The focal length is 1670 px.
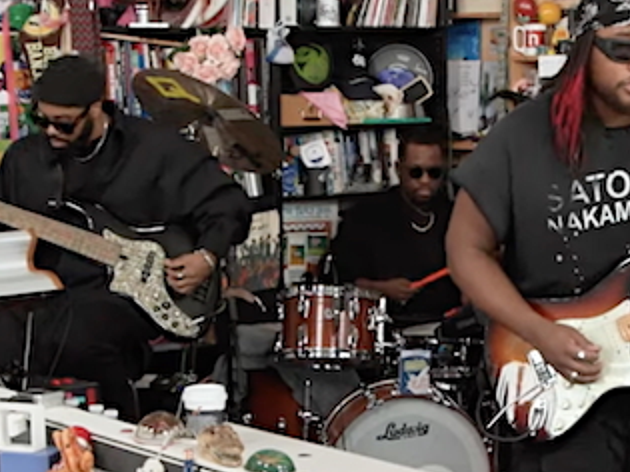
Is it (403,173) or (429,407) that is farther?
(403,173)

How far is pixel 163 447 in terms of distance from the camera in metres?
3.23

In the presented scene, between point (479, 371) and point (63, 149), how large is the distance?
1.52m

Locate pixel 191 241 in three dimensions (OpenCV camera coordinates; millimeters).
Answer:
(-396, 18, 5480)

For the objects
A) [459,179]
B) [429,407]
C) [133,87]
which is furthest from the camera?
[133,87]

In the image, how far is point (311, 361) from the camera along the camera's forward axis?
17.8ft

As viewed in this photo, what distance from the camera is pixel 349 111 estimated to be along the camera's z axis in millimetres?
7092

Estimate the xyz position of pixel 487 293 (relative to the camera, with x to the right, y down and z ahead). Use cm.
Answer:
(36, 12, 344)

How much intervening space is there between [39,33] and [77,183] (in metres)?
0.98

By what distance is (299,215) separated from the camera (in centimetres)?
705

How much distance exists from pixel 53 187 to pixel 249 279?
5.11ft

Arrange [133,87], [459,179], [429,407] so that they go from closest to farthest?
1. [459,179]
2. [429,407]
3. [133,87]

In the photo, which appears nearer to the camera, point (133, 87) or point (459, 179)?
point (459, 179)

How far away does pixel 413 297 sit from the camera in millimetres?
6198

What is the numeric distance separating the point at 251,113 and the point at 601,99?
323cm

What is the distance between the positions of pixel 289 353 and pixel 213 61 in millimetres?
1481

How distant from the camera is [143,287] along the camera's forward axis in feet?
17.4

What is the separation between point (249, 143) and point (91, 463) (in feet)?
10.1

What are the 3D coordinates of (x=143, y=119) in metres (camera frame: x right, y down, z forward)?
(-0.57, -0.39, 5.67)

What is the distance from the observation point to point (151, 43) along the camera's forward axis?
6.46 metres

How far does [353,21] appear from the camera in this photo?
7.10 meters

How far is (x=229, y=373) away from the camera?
5.93 meters

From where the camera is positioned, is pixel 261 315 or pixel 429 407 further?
pixel 261 315
